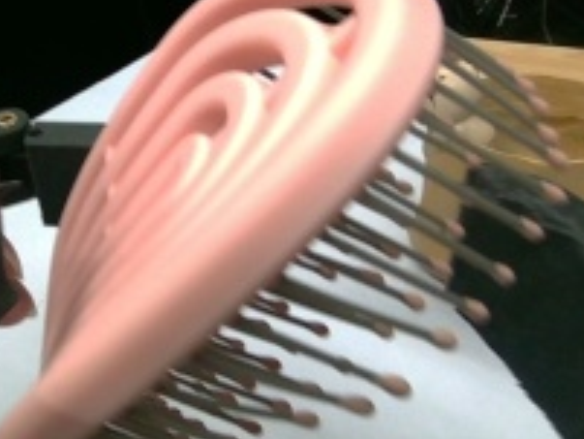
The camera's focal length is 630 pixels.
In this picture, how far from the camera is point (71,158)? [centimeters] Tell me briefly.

The estimated depth of point (71,158) from the camera is 12.8 centimeters.

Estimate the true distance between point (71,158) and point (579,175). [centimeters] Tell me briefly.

Between point (71,158) and point (579,175), the distance is 18.2 centimeters.

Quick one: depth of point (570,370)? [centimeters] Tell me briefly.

The camera sees point (570,370) at a depth of 7.9 centimeters.

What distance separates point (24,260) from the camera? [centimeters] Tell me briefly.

The distance from the camera to point (24,260) is 34.9 centimeters.

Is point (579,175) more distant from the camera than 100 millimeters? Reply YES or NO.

YES

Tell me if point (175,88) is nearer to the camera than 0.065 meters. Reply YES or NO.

NO

